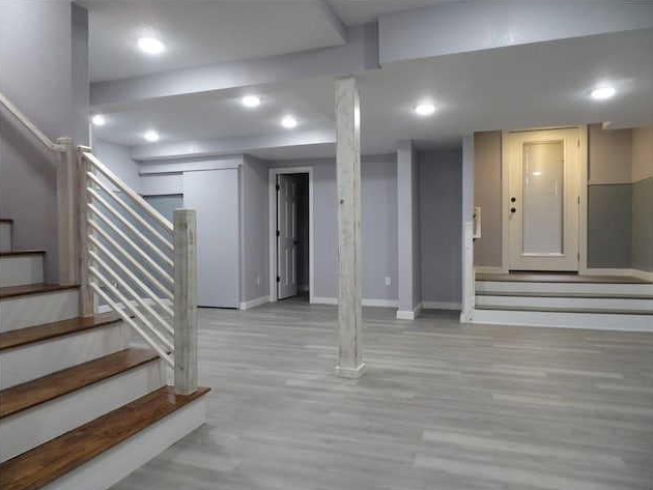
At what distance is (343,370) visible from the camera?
10.8 feet

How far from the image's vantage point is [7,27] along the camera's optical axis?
8.58 ft

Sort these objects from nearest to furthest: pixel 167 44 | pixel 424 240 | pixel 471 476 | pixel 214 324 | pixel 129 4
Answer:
1. pixel 471 476
2. pixel 129 4
3. pixel 167 44
4. pixel 214 324
5. pixel 424 240

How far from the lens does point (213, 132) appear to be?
5.88 metres

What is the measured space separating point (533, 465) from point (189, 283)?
6.33 feet

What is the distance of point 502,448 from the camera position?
7.19 ft

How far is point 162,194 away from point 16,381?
546cm

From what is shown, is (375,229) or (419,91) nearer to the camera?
(419,91)

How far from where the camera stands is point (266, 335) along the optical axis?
4.77 metres

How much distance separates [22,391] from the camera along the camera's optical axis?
6.06 ft

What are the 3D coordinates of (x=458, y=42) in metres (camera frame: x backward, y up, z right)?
(-2.81, 1.32, 0.86)

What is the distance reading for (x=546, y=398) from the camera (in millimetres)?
2864

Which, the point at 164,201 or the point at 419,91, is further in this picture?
the point at 164,201

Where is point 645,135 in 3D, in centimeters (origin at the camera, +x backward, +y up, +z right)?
(-556, 142, 412)

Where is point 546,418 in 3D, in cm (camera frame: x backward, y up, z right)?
(-255, -103, 131)

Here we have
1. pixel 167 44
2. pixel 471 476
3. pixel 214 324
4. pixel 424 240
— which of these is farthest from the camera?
pixel 424 240

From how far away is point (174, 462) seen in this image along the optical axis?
2.04m

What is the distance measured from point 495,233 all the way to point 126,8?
5.66 meters

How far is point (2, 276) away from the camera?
2429mm

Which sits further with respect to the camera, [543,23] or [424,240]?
[424,240]

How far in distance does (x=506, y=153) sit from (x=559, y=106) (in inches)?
97.3

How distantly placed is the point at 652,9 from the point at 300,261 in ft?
21.9

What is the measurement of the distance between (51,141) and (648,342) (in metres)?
5.40
